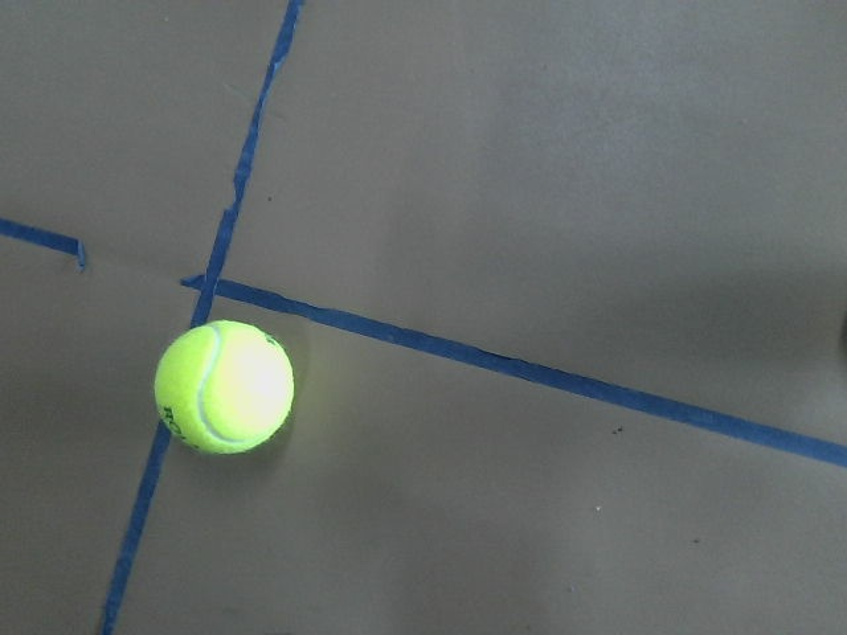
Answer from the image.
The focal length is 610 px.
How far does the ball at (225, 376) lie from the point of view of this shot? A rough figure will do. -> That's 0.29 m.
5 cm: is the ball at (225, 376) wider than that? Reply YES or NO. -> YES
